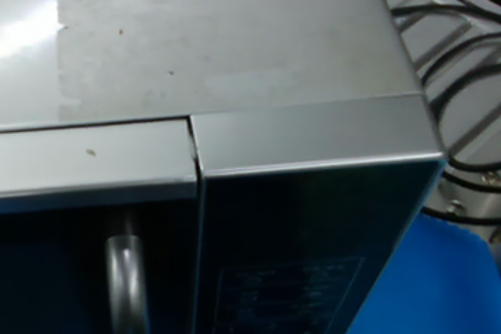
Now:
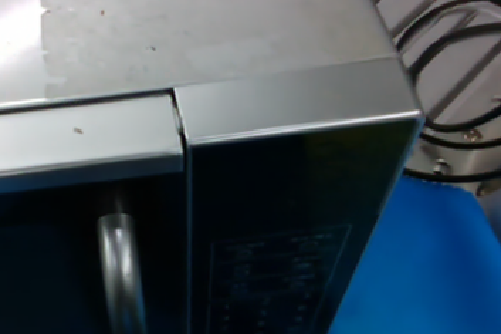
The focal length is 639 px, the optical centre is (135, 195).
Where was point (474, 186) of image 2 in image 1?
[488, 231]
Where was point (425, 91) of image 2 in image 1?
[447, 128]
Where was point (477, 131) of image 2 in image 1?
[497, 174]
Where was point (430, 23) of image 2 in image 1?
[458, 56]
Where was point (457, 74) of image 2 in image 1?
[482, 111]
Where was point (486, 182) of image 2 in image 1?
out of view
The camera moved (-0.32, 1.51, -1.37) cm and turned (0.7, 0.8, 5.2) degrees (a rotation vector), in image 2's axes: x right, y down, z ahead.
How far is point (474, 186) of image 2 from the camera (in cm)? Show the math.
In image 1: (488, 231)
Lens distortion: small
Without the rotation = (488, 231) rotated by (-0.7, -0.8, -5.2) degrees = (479, 207)
Parallax in y = 207 - 186 = 21 px
Pixels from centre = 207 - 195 = 12 px
Depth = (focal length * move down - pixels from centre * move ahead) / parallax = (639 * 1.51 - 12 * (-1.37)) / 21 = (964.89 - (-16.44)) / 21 = 981.33 / 21 = 46.7 cm
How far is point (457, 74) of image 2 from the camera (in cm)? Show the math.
In image 1: (482, 111)
Lens distortion: small
Without the rotation = (482, 111) rotated by (-0.7, -0.8, -5.2) degrees = (461, 89)
Parallax in y = 89 - 74 = 15 px
Pixels from centre = 89 - 195 = -106 px
Depth = (focal length * move down - pixels from centre * move ahead) / parallax = (639 * 1.51 - (-106) * (-1.37)) / 15 = (964.89 - 145.22) / 15 = 819.67 / 15 = 54.6 cm
